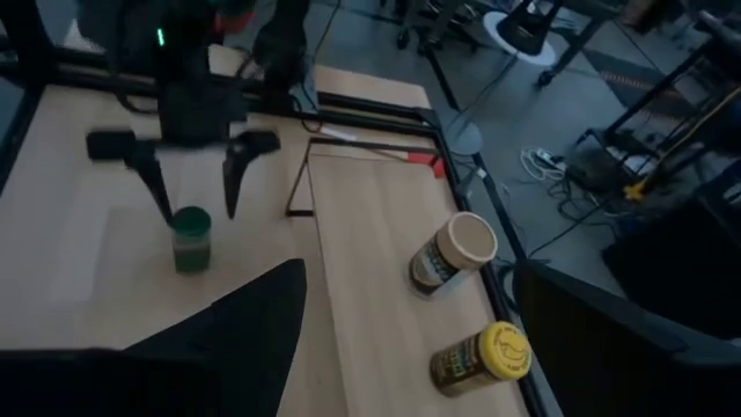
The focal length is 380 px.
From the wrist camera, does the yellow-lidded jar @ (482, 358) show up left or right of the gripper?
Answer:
right
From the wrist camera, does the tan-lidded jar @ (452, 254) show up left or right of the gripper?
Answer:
right
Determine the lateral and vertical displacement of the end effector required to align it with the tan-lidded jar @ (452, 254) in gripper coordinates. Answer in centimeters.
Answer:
right 6.9 centimeters, then down 12.2 centimeters
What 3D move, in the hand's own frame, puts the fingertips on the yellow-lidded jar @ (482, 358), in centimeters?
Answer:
right 8.6 centimeters, then down 18.7 centimeters, then forward 17.2 centimeters
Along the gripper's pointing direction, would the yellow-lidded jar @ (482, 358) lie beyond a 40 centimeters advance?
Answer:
no
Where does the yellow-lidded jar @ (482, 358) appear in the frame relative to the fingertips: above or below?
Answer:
below
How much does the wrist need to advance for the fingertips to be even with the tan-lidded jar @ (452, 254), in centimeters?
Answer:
24.8 centimeters
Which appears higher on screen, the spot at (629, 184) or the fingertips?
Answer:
the spot at (629, 184)
